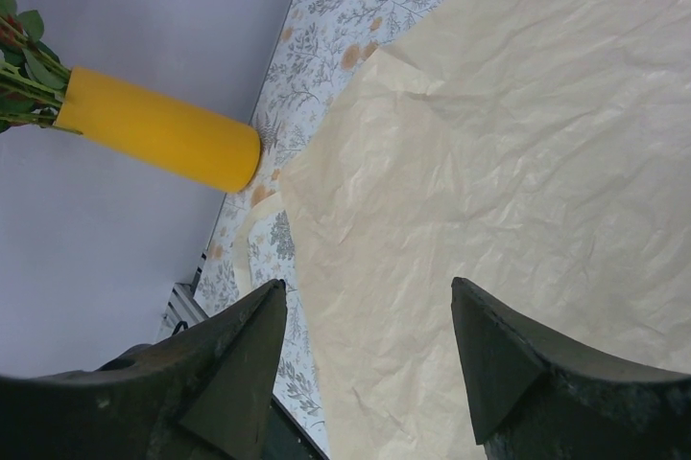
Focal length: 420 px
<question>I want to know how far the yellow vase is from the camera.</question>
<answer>59.7 cm</answer>
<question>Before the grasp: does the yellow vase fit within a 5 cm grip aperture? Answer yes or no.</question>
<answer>no</answer>
